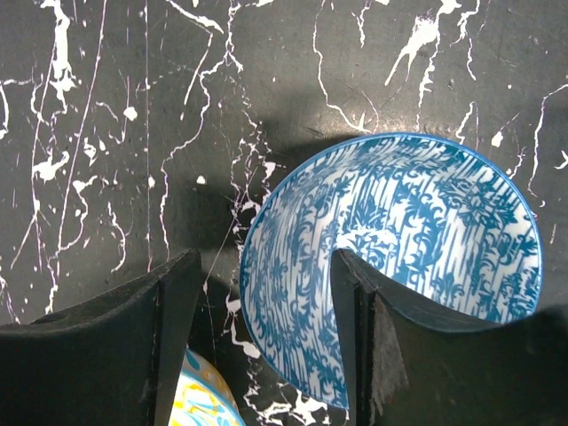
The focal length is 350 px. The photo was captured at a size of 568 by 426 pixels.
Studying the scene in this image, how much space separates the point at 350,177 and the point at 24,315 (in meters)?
0.20

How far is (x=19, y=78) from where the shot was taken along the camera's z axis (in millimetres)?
174

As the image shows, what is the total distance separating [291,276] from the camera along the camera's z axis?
0.17m

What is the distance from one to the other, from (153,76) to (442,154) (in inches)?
5.49

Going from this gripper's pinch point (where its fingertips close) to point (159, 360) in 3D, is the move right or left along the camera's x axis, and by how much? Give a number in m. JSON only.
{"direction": "left", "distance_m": 0.026}

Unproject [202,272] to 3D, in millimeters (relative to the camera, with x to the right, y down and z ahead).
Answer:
(-46, 32, 197)

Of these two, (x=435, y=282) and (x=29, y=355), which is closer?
(x=29, y=355)

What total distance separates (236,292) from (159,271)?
91 mm

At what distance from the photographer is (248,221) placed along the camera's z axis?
0.622ft

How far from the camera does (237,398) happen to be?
0.21 m

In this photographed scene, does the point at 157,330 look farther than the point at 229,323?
No

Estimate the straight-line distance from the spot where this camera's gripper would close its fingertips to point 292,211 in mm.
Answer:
24

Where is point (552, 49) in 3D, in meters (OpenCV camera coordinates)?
(0.130, -0.081, 0.168)

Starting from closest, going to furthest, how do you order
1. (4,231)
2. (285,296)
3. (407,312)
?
(407,312)
(285,296)
(4,231)

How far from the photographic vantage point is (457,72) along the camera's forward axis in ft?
0.56

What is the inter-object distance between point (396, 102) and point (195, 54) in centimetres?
10.2

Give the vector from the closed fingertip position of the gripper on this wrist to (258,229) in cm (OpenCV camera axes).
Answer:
(-0.2, -1.2, -1.9)

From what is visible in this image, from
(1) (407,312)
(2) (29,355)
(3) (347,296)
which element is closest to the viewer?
(2) (29,355)

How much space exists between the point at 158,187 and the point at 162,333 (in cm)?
10.6

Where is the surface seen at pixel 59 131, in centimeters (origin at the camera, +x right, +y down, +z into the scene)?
(-11.7, -4.4, 17.9)

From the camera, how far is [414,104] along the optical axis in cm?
17.5

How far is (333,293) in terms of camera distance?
0.469ft

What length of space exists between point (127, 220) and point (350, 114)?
131mm

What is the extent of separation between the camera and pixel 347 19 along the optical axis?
0.17 m

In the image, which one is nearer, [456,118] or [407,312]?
[407,312]

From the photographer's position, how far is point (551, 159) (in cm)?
18.0

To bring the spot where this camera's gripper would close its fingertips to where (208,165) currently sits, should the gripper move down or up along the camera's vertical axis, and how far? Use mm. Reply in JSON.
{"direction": "up", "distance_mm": 43}
